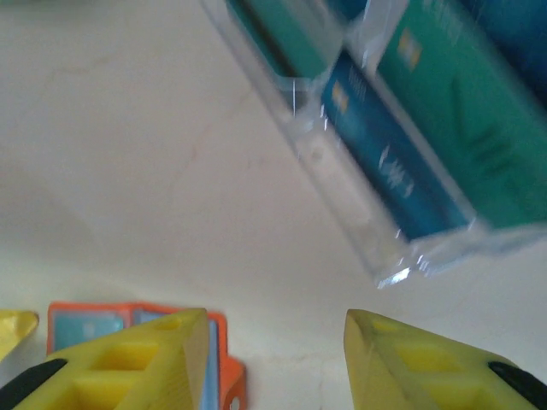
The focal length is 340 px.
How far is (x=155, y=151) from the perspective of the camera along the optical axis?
250 mm

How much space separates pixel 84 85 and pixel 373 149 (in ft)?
0.801

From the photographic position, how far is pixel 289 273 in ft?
0.711

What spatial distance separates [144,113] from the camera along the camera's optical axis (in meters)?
0.252

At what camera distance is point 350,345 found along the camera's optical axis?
8.7cm

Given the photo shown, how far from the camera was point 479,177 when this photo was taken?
0.119 meters

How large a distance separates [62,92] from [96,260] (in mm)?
145

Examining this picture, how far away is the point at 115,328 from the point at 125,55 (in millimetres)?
209

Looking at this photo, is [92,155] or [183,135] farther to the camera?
[92,155]

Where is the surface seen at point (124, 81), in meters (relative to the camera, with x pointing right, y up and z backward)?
(-0.114, 0.095, -0.258)

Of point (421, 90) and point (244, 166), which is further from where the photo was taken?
point (244, 166)

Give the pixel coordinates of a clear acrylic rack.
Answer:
[335,183]

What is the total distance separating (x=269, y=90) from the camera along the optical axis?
0.217 meters

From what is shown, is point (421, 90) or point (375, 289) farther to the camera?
point (375, 289)

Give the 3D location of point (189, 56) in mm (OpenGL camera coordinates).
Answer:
(-59, 105, -237)

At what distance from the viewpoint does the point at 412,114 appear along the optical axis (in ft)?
0.435

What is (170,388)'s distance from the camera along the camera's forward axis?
6.4cm

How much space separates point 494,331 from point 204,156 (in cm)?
20.3
